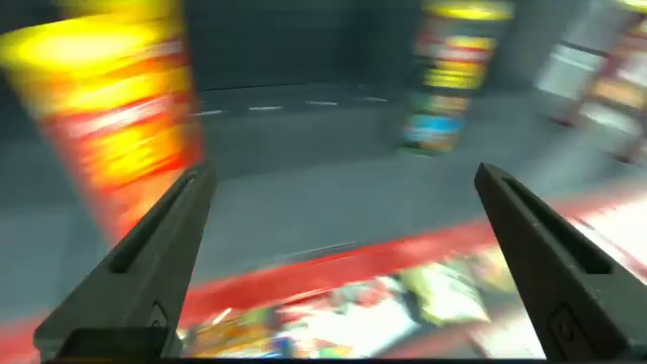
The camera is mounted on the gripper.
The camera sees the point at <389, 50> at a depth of 0.55 m.
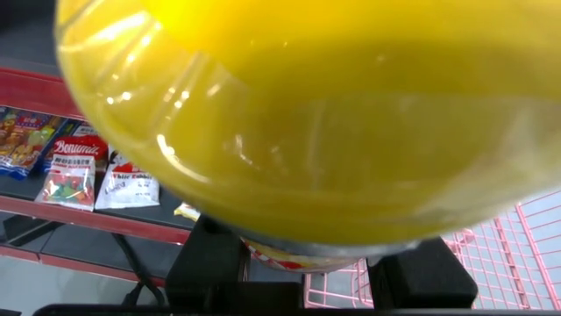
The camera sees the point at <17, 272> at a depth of 0.91 m.
